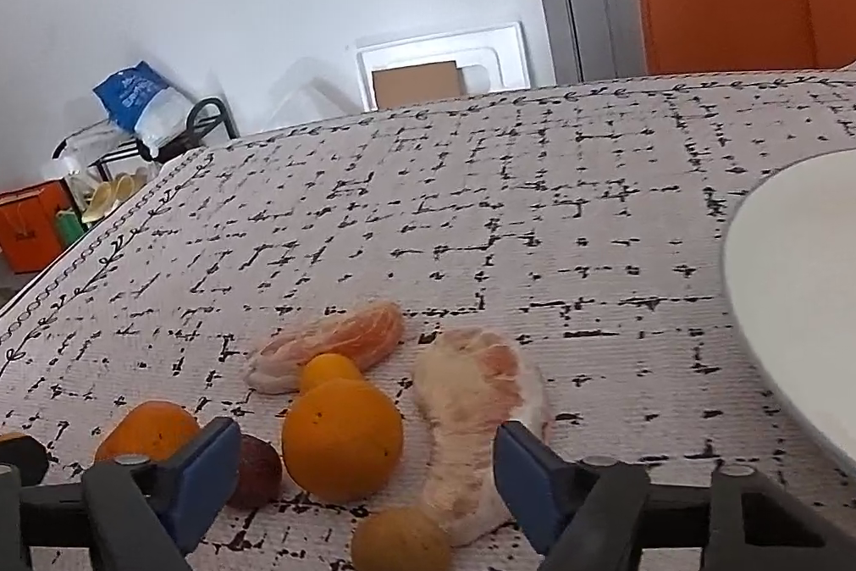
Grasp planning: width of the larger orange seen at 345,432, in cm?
About 3.8cm.
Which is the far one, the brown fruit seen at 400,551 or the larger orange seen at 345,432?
The larger orange is further away.
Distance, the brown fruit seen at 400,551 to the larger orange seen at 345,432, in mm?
Straight line: 43mm.
